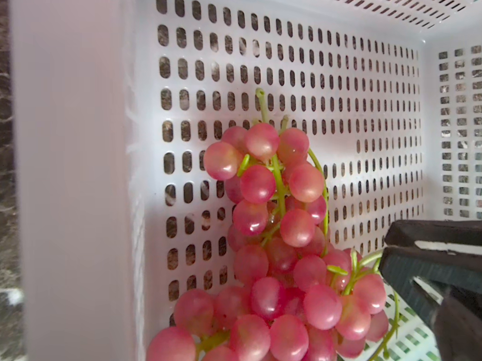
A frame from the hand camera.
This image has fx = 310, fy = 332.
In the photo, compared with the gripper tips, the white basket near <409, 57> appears higher.
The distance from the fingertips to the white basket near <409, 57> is 27.7 centimetres.
